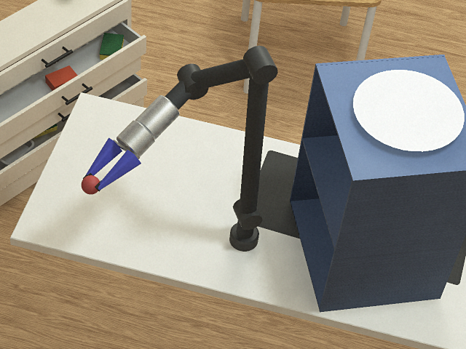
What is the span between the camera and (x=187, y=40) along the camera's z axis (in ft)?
13.381

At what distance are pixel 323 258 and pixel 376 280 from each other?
0.625 ft

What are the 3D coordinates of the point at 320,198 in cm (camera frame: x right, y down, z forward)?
(19.4, 5.2, 242.4)

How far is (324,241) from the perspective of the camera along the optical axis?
264.2 cm

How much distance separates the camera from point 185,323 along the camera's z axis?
10.789 ft

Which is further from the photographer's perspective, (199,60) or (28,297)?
(199,60)

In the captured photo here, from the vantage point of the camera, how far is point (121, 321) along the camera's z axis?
10.742 ft

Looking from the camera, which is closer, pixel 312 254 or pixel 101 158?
pixel 101 158

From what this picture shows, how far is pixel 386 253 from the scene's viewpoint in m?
2.377

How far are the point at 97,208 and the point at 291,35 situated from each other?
1689mm

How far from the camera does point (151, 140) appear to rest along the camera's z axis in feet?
7.504

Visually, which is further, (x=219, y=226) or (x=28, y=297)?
(x=28, y=297)

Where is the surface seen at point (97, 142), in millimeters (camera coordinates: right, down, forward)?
(-346, -81, 2795)

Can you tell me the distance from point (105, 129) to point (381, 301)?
33.07 inches

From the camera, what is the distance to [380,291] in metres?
2.496

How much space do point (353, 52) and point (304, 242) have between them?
1.621 metres

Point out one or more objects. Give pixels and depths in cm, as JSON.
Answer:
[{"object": "plate", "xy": [408, 110], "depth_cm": 228.4}]

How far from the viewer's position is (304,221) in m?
2.676
